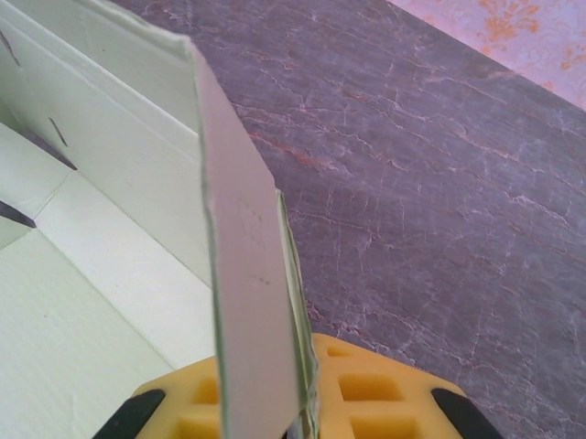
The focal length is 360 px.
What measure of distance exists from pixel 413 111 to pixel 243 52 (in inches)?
6.18

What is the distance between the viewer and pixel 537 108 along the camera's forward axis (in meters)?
0.322

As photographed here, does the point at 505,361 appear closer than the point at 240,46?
Yes

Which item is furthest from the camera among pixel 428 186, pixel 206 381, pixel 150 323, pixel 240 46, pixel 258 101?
pixel 240 46

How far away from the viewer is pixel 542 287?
217 millimetres

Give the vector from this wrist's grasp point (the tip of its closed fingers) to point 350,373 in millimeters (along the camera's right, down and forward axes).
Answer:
(10, -5, -24)

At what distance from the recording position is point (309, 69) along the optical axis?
1.026ft

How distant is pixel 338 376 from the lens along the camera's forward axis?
0.068m

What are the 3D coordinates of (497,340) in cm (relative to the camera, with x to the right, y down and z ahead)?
(11.0, 6.8, 19.5)

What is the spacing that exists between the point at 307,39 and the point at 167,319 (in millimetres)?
283

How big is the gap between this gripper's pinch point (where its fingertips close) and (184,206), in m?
0.081

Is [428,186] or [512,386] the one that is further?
[428,186]

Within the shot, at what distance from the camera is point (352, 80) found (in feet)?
1.021

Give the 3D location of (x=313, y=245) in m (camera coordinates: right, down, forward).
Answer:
(0.010, 0.017, 0.215)

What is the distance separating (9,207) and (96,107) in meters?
0.112

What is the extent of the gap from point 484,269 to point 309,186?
0.399ft

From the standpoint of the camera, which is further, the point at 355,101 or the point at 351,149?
the point at 355,101

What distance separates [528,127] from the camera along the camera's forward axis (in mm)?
305

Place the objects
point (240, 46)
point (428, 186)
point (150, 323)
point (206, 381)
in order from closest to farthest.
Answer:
point (206, 381), point (150, 323), point (428, 186), point (240, 46)

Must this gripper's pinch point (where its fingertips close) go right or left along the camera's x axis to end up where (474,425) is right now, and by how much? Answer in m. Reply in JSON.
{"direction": "right", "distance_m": 0.026}

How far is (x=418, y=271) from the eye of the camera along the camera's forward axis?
0.214m

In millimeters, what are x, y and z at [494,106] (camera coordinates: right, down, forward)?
(176, -98, 315)

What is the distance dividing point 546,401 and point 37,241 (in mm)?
280

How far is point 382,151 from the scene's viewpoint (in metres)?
0.267

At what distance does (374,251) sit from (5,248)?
8.11 inches

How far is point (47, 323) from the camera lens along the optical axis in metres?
0.171

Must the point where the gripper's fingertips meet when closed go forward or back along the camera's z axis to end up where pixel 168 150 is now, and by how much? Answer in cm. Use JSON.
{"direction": "forward", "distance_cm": 3.1}
